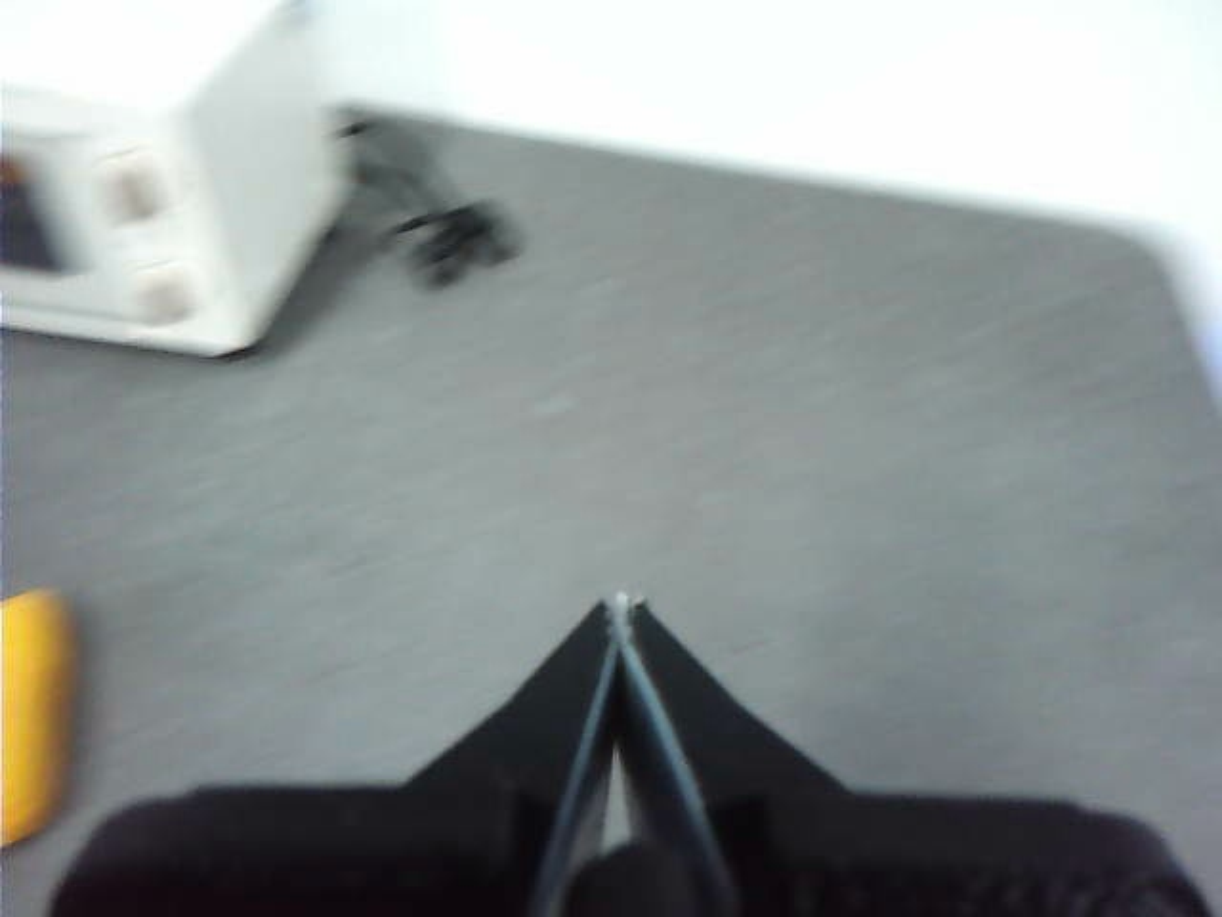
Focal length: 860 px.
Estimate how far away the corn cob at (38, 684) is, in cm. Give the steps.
Actual span: about 12.2 cm
Edges: (38, 589), (38, 831)
Span in pixels = 831 - 589 = 242 px
Distance = focal length * actual span / span in pixels = 860 * 12.2 / 242 = 43.4 cm
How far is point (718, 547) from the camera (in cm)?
55.3
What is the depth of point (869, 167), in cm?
84.8
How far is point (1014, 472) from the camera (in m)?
0.623
